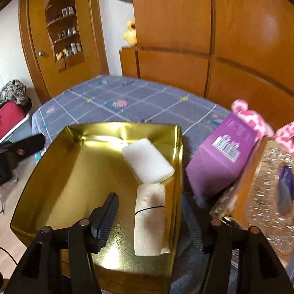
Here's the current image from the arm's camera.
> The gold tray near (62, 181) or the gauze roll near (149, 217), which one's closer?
The nearer one is the gauze roll.
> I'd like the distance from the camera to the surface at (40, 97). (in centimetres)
126.7 cm from the camera.
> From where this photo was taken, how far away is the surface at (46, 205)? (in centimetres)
Looks like 20.6 cm.
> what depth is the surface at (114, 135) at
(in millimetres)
304 mm, roughly.
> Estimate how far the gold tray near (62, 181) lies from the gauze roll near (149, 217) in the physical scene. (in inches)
I'd say 7.9 in.
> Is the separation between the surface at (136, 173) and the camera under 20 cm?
No
